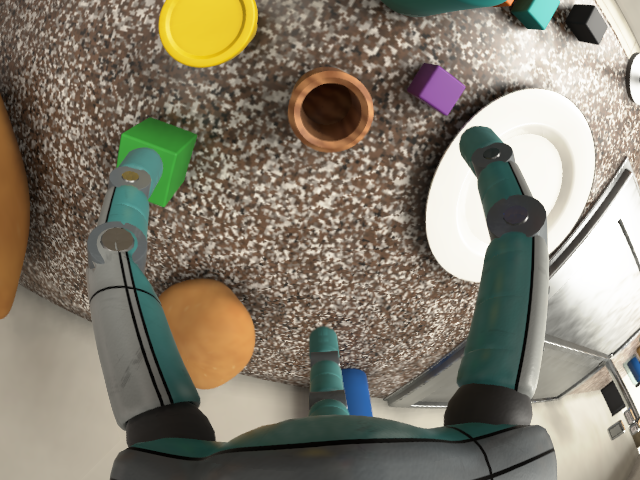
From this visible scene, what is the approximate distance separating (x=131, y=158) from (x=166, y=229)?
0.210 metres

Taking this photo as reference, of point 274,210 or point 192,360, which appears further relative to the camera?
point 192,360

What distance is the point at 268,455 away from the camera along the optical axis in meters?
0.024

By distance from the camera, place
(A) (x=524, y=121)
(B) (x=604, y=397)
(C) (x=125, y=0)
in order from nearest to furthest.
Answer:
(C) (x=125, y=0) → (A) (x=524, y=121) → (B) (x=604, y=397)

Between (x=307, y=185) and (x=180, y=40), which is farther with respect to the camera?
(x=307, y=185)

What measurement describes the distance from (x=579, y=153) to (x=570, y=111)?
0.057 meters

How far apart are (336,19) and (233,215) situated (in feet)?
0.653

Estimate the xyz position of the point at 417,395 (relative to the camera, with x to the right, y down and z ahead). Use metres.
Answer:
(0.200, 0.319, 0.526)

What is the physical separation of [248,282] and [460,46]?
0.324m

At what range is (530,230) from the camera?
6.1cm

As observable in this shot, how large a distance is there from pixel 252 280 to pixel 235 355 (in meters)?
0.089

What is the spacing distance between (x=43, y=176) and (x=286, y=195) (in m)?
0.292

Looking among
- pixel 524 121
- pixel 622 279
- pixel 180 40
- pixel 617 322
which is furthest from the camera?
pixel 617 322

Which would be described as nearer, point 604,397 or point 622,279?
point 622,279

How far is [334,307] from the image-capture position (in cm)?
36.6

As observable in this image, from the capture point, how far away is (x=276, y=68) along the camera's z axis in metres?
0.201

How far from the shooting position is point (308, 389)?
0.507m

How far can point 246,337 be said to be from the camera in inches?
11.84

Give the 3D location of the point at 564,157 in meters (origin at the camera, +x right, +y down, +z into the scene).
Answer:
(0.271, -0.091, 0.240)

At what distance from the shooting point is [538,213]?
0.062 metres

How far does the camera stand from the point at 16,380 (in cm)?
23.1

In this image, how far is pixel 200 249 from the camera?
30.2 cm

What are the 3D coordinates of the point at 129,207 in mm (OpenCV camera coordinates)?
(-58, -10, 77)
